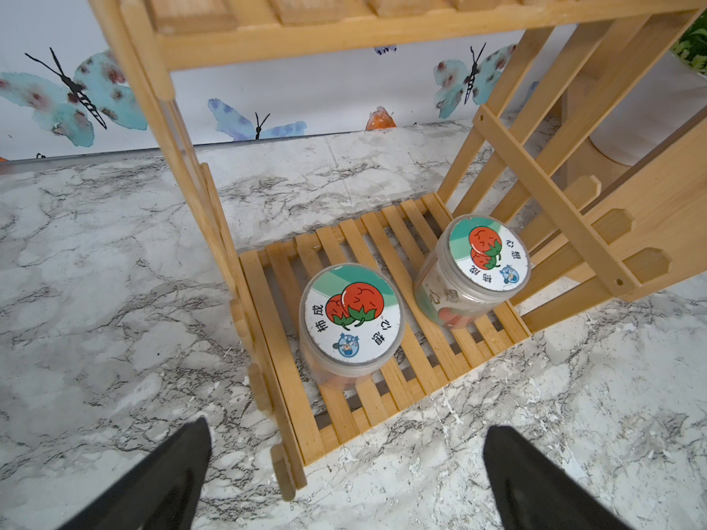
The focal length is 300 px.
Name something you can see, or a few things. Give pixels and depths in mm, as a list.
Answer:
- shelf (332, 40): 92 mm

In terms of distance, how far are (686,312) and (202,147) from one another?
716 millimetres

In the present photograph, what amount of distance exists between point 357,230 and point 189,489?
30.9 centimetres

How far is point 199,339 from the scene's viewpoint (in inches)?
11.83

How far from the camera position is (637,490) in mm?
309

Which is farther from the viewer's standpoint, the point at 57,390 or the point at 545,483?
the point at 57,390

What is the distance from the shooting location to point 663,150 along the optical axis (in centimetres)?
26.7

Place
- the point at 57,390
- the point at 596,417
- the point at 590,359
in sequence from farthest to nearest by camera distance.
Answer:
1. the point at 590,359
2. the point at 596,417
3. the point at 57,390

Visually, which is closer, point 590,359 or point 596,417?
point 596,417

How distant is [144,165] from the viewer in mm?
386

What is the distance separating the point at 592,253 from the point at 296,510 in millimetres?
328

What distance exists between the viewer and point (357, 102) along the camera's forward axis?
0.465m

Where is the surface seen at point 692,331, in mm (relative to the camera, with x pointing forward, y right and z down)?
(414, 461, 85)

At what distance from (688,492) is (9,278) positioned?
0.738m

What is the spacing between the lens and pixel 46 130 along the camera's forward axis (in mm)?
355

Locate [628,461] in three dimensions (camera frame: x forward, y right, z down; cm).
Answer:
(32.0, 29.3, 19.6)

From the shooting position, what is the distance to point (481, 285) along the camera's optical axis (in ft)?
0.843

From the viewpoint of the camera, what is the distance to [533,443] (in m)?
0.312
